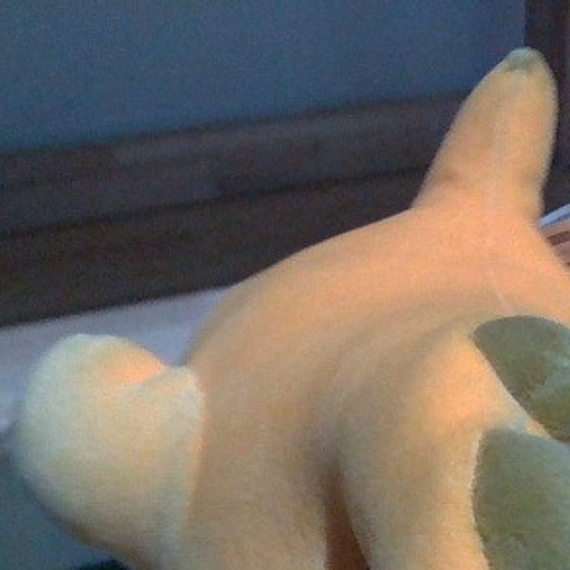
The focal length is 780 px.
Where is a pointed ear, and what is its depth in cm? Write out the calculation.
Position in the image: (491, 160)
Edges: (453, 124), (550, 142)
Size in the image = √((550 - 453)² + (142 - 124)²) = 99 px
Physical size ≈ 2.8 cm
Distance = focal length × physical size / size in the image = 780 × 2.8 / 99 = 22.1 cm
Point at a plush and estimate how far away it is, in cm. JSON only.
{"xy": [413, 407], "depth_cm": 8.5}
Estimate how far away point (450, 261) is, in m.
0.173
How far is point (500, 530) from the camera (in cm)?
7.4
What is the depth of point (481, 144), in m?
0.210
